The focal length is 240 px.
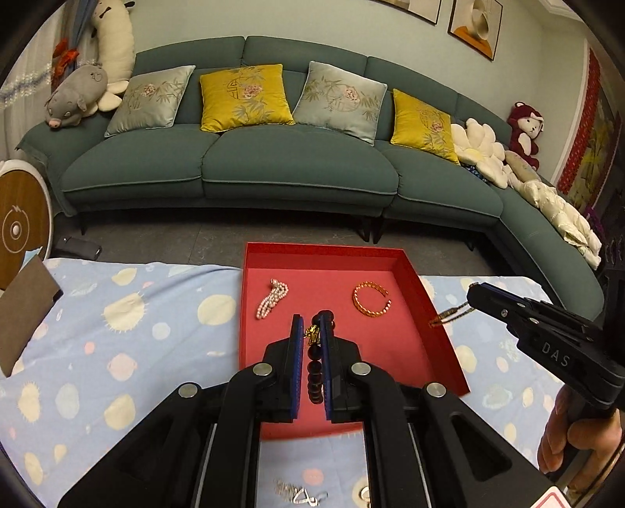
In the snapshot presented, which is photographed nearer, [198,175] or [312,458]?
[312,458]

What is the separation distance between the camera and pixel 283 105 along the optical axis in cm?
94.2

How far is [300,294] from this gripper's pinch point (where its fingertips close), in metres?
0.200

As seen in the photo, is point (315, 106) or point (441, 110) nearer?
point (315, 106)

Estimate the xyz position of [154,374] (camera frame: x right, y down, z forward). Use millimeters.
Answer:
(-177, 125, 205)

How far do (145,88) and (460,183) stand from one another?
1.570 meters

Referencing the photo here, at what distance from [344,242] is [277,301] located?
801 mm

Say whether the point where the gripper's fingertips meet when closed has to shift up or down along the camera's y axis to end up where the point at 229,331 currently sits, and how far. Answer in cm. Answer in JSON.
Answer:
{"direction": "down", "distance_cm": 4.7}

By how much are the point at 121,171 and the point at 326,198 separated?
76.6 cm

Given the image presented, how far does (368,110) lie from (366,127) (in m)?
0.093

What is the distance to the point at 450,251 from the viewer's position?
1179 millimetres

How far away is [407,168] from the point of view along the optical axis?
0.878 metres

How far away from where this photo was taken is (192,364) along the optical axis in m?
0.228

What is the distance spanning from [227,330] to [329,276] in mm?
169

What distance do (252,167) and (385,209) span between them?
0.548 meters

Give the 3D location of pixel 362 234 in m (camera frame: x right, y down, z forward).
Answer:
(0.232, -0.133, 1.134)

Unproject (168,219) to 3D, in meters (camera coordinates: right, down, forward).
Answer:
(-0.686, -0.206, 0.984)

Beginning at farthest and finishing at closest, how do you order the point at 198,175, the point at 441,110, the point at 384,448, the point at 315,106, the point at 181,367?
the point at 441,110, the point at 315,106, the point at 198,175, the point at 181,367, the point at 384,448

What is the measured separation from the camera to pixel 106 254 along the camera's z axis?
2.477 ft

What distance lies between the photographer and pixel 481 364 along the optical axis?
0.283m

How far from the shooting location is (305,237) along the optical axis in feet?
3.434

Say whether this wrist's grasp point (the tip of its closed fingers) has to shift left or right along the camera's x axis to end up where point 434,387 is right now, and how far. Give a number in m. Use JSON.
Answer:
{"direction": "right", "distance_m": 0.038}

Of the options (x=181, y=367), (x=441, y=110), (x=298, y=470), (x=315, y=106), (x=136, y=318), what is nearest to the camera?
(x=298, y=470)

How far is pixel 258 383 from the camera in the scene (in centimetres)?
6.7

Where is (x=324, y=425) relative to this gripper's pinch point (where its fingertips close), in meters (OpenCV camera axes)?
(0.011, 0.133, 0.078)

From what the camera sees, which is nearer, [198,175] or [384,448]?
[384,448]

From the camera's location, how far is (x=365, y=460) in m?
0.183
